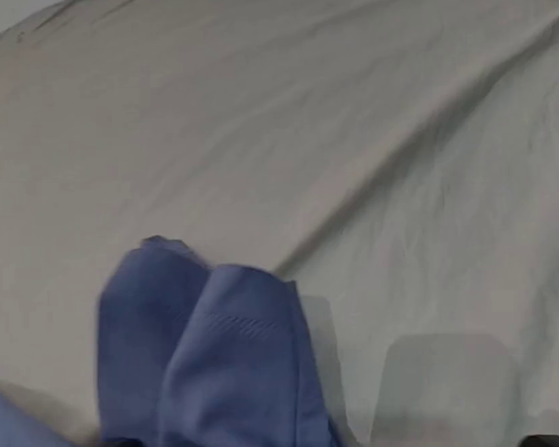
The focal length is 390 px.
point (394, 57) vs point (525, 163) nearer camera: Point (525, 163)
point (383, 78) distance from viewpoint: 26.0 centimeters
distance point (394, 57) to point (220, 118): 14.6 centimeters
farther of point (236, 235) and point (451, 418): Point (236, 235)
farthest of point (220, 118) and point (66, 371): Point (220, 118)
